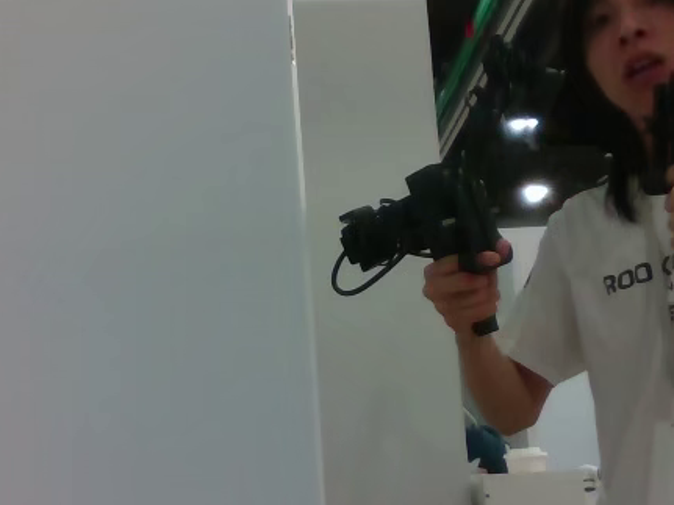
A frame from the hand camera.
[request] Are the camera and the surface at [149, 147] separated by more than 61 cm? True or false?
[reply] True.
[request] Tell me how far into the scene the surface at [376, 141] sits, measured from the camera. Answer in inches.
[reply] 78.7
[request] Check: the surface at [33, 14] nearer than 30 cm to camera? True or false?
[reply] False.
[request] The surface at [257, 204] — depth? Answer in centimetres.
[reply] 83.3
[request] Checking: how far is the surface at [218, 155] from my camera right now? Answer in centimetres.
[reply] 83.8
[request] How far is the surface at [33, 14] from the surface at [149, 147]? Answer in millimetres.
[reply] 159
